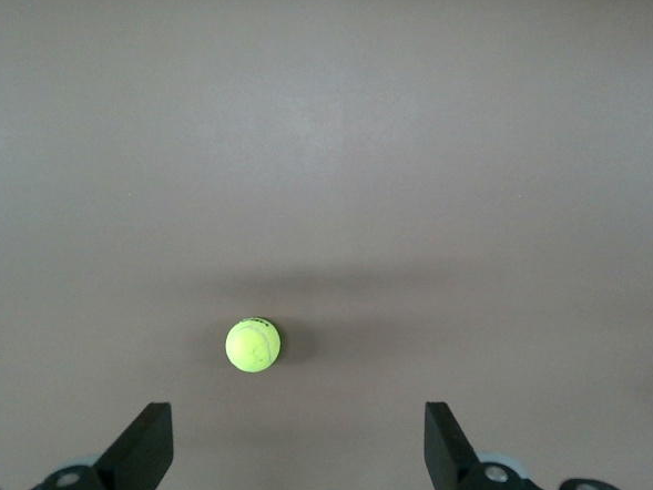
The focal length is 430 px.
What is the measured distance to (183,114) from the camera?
52.0 cm

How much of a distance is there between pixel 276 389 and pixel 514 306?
33.6 cm

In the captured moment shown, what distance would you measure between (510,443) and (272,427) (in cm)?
33.2

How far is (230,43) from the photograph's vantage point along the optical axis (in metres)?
0.508

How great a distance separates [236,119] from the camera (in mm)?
522

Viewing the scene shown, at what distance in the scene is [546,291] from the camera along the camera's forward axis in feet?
1.842

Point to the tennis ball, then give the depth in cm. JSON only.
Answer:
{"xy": [253, 345], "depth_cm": 49.7}

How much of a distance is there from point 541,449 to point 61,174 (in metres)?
0.734

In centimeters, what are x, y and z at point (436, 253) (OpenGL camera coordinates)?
(14.1, -1.1, -55.1)

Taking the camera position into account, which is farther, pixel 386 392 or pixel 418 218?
pixel 386 392

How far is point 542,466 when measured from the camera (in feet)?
1.953

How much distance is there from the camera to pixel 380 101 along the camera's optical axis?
0.521 meters

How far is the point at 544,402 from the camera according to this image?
22.97 inches

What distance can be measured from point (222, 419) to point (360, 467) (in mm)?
204

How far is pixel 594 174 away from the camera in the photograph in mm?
538

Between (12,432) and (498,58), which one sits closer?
(498,58)

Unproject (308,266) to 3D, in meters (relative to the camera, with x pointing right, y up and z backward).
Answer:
(-0.023, -0.028, -0.552)
